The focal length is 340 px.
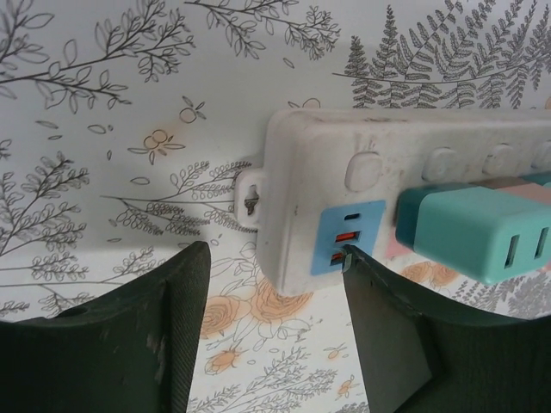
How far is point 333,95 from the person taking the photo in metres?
0.146

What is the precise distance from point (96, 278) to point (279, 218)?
8.0cm

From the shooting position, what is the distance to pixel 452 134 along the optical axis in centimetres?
14.3

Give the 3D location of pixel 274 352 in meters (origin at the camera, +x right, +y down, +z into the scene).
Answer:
(0.001, 0.093, 0.214)

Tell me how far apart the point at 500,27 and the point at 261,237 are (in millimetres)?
159

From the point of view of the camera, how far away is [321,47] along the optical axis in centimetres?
13.3

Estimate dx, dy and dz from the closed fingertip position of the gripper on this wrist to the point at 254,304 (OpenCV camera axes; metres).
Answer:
(-0.011, 0.035, 0.037)

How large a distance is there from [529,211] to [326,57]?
95 millimetres

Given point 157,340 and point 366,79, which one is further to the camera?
point 366,79

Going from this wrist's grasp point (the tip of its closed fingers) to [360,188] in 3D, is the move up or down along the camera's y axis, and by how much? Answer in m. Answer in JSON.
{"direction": "up", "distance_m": 0.026}

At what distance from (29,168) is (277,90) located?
92 millimetres

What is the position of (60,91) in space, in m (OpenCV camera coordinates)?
(-0.066, -0.036, 0.104)

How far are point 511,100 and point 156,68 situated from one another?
0.659 feet

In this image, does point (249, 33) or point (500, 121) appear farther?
point (500, 121)

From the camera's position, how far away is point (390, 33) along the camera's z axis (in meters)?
0.143

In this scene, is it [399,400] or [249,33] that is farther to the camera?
[249,33]

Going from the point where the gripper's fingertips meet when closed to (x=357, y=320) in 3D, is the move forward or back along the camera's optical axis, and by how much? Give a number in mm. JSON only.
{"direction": "back", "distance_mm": 31}

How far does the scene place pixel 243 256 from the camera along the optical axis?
167 mm

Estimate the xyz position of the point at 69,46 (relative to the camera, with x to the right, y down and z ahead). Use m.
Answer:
(-0.061, -0.048, 0.100)

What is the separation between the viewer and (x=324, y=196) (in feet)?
0.424

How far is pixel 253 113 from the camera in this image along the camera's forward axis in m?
0.134

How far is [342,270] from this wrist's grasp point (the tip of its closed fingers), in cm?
3.1

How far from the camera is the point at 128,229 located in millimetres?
135

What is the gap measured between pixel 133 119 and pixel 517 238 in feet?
0.460

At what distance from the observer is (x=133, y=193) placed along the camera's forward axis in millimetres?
129

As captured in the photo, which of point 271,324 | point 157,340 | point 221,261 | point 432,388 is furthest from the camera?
point 271,324

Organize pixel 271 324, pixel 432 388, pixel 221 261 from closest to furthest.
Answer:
1. pixel 432 388
2. pixel 221 261
3. pixel 271 324
